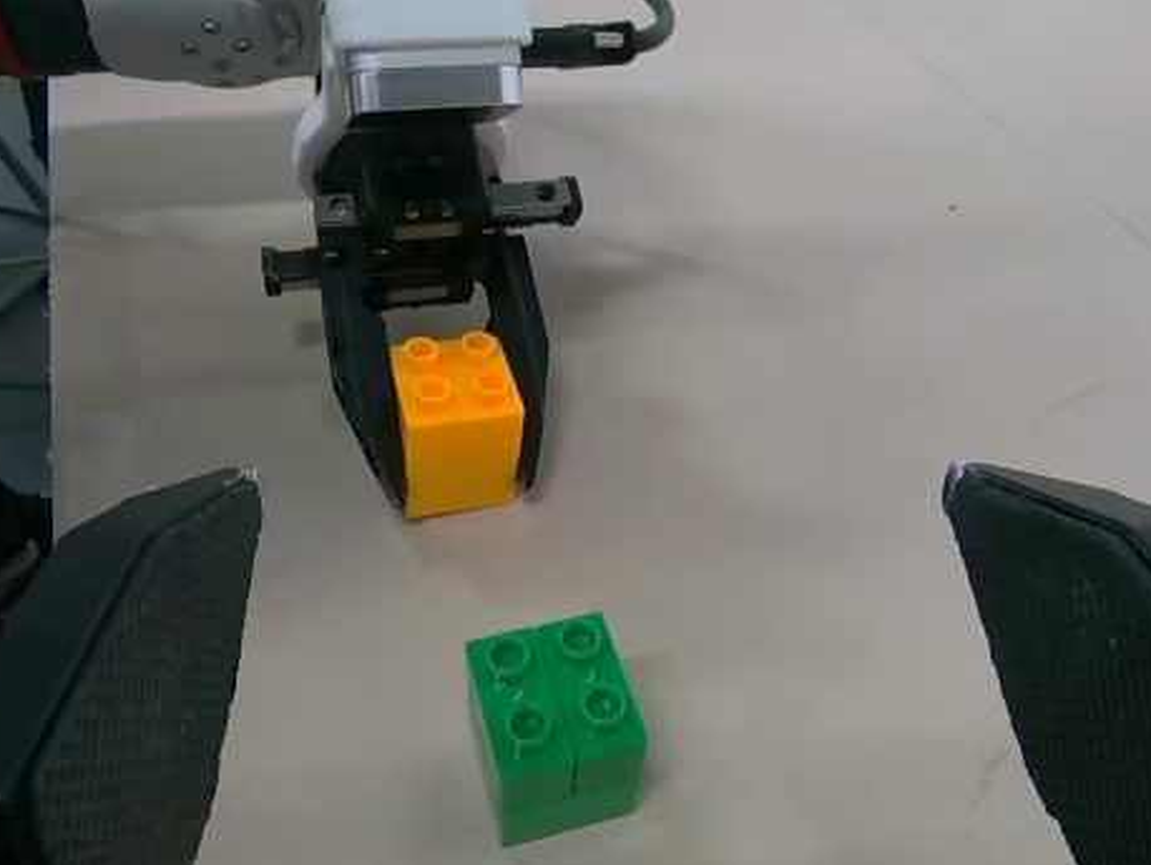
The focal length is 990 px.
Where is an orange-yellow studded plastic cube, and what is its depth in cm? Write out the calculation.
Pixel: (453, 383)
Edges: (453, 339), (469, 509)
Apparent span = sqrt((469 - 453)^2 + (509 - 339)^2) = 171 px
Physical span: about 4.6 cm
Distance = focal length * physical span / apparent span = 990 * 4.6 / 171 = 26.6 cm
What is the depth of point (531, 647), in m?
0.206
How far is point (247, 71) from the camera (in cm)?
31.3
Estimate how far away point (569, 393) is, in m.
0.306
